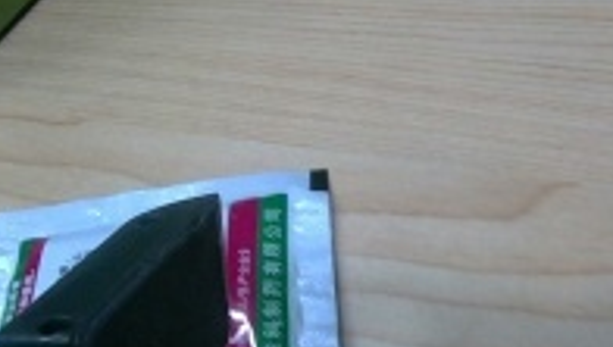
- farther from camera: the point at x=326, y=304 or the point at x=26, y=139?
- The point at x=26, y=139
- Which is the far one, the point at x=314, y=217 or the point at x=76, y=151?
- The point at x=76, y=151
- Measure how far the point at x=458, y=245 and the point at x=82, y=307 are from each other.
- 3.9 in
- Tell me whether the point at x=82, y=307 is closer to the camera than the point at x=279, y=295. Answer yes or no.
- Yes
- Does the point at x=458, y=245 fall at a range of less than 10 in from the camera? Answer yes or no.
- Yes
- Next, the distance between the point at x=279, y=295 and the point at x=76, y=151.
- 3.3 in
